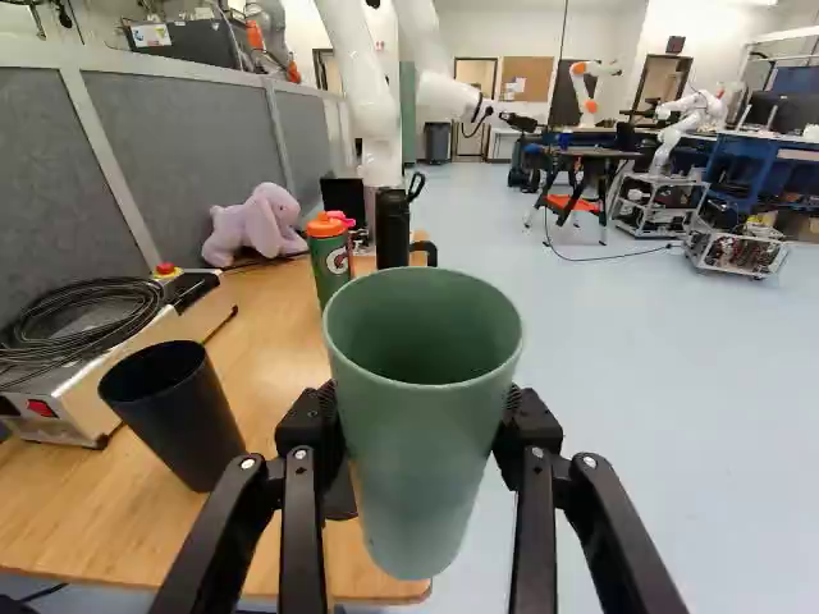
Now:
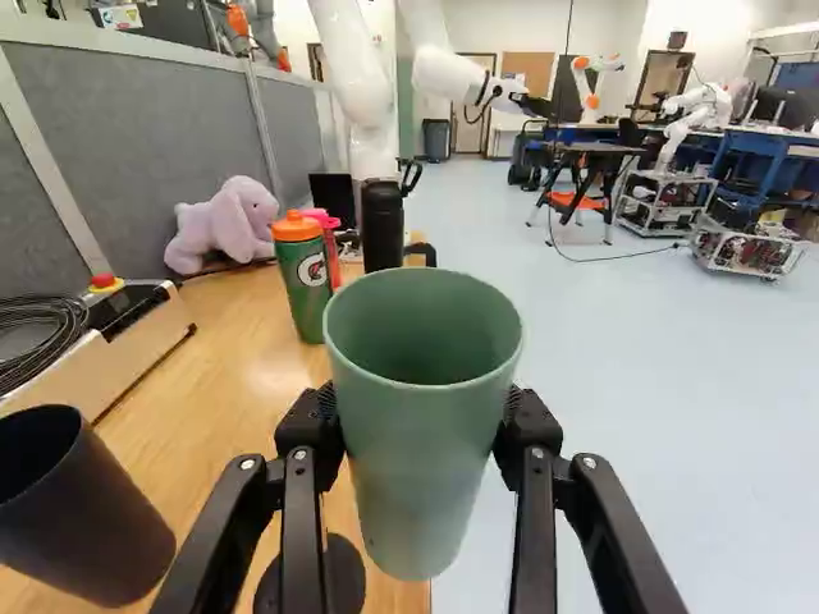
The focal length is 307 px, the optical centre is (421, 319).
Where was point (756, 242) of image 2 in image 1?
[744, 242]
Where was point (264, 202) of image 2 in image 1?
[289, 206]
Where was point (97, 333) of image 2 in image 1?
[171, 307]
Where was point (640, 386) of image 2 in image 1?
[626, 376]
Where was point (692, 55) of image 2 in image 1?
[690, 60]
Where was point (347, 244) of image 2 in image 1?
[358, 242]
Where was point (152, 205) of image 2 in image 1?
[192, 207]
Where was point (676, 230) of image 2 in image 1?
[669, 231]
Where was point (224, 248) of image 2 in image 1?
[254, 245]
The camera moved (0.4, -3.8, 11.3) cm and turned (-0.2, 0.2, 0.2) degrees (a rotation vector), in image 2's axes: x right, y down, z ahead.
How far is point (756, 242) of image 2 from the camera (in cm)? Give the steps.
Match in image 1: (744, 242)
Lens distortion: too large to triangulate
Depth ≈ 217.4 cm
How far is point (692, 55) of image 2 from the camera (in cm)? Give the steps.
Match in image 1: (690, 60)
Lens distortion: too large to triangulate
Depth ≈ 575.8 cm
